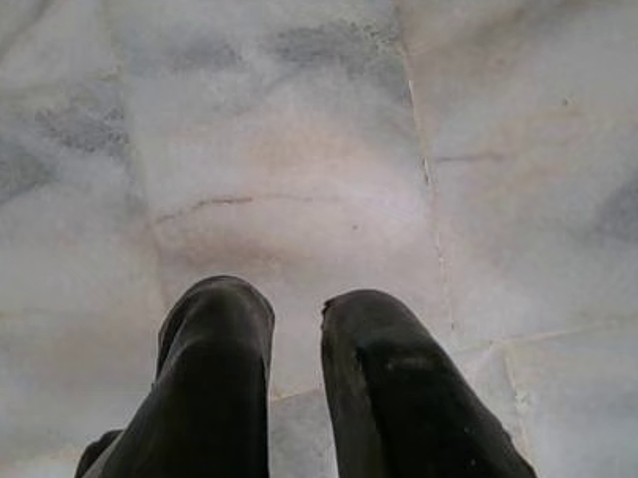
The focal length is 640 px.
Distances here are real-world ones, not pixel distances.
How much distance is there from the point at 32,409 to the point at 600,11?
69.4 cm

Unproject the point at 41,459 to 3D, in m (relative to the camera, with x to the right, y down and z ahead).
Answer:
(-0.278, 0.222, 0.601)

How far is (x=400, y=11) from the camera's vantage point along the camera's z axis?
653 millimetres

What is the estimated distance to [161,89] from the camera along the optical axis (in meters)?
0.63

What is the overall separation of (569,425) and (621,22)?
40.5 centimetres

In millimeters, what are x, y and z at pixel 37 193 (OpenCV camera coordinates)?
(-286, -47, 619)

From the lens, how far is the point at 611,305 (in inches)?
25.81

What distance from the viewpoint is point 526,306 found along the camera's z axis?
2.133 feet

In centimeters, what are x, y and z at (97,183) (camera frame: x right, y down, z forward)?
(-22.5, -5.6, 62.4)

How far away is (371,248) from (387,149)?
10.0cm

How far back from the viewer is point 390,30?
2.137 ft

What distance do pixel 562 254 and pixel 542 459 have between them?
8.15 inches

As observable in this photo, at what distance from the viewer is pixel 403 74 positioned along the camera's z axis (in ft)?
2.13

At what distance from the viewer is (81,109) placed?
626mm

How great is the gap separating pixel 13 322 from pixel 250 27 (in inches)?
14.95

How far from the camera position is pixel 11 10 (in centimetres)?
62.1

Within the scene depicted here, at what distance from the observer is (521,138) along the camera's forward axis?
656 mm

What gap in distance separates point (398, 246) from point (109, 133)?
0.31 meters
